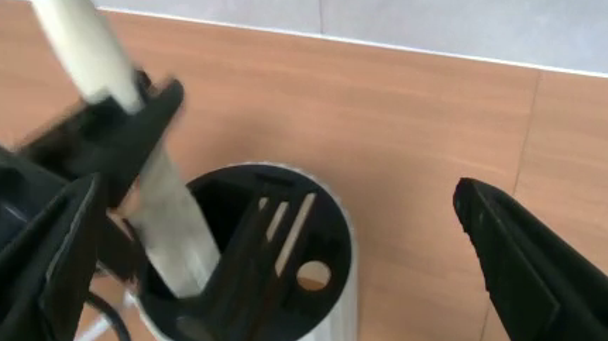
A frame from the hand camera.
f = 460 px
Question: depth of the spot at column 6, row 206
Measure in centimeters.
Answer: 18.3

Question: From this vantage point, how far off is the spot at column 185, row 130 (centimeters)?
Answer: 69.4

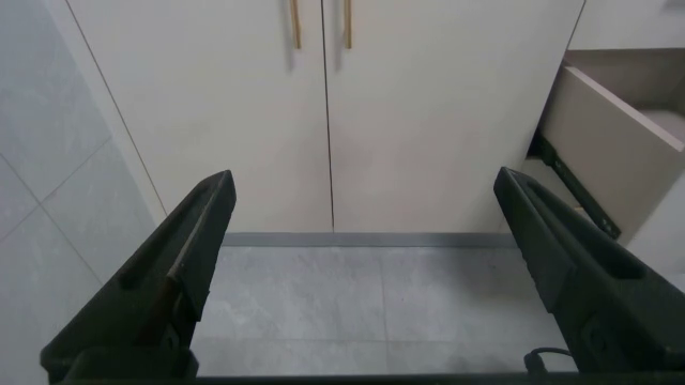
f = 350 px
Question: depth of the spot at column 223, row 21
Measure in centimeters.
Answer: 57.0

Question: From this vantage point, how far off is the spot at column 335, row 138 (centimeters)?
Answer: 72.2

